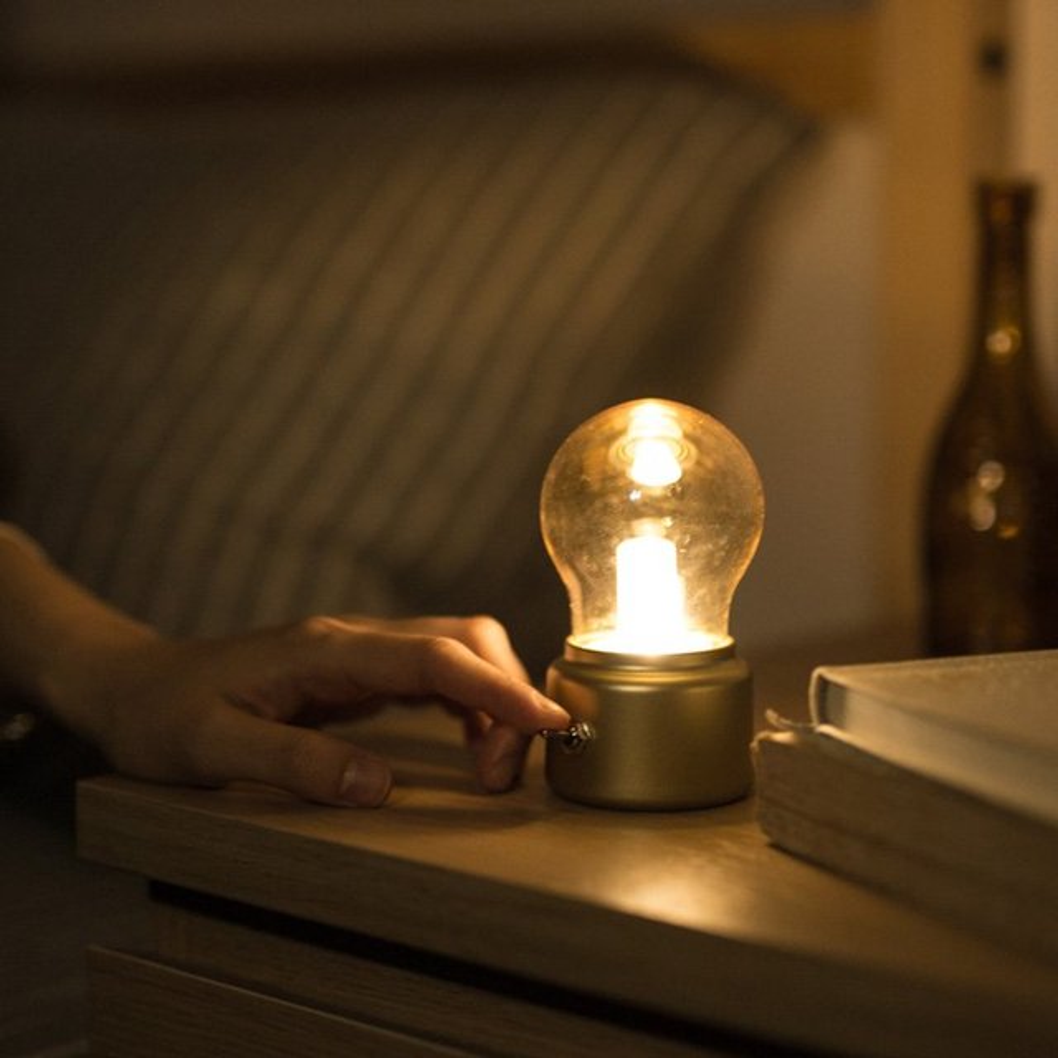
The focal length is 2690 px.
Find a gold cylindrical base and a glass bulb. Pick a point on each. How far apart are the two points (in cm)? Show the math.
Gold cylindrical base: pixel (652, 729), depth ≈ 86.8 cm
Glass bulb: pixel (650, 526), depth ≈ 90.4 cm
Gap in the image plane ≈ 6.6 cm
Depth gap = 90.4 − 86.8 = 3.6 cm
Distance = √(gap in the image plane² + depth gap²) = √(6.6² + 3.6²) = 7.5 cm
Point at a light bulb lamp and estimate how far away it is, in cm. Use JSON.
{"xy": [650, 609], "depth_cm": 91.3}
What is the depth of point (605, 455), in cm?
90.5
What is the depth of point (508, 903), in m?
0.80
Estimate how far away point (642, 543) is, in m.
0.91
